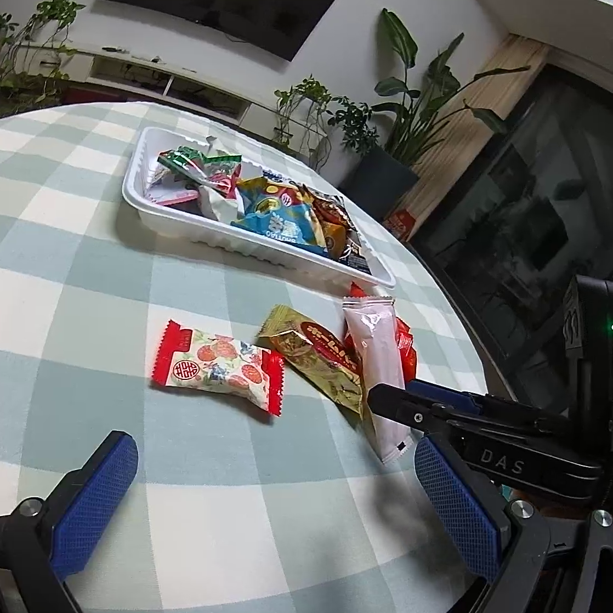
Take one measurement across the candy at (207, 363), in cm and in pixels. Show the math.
True span ≈ 7.0 cm
Endpoints: (156, 350), (282, 383)
Span in the image = √((282 − 156)² + (383 − 350)²) = 130 px
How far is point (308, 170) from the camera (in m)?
0.602
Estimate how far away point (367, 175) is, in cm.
212.6
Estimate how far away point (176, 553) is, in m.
0.108
